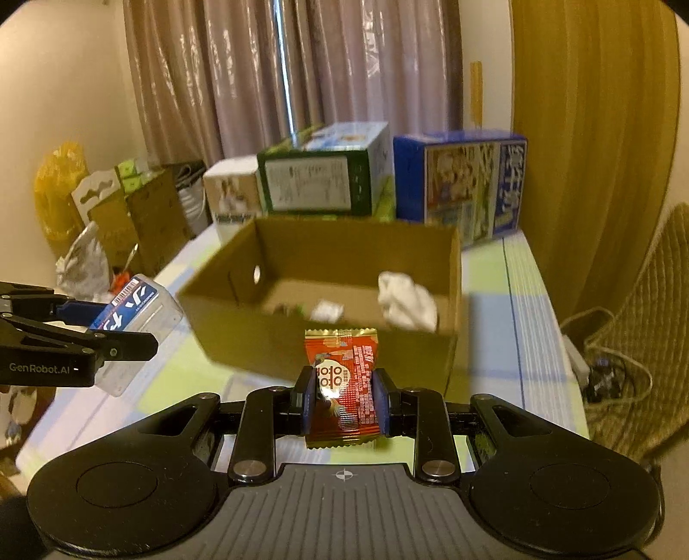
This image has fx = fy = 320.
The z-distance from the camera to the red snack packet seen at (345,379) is 14.1 cm.
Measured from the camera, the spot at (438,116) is 127.4 cm away.
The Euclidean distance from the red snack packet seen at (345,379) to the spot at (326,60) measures 153.6 cm.
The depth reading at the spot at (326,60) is 118.8 cm.
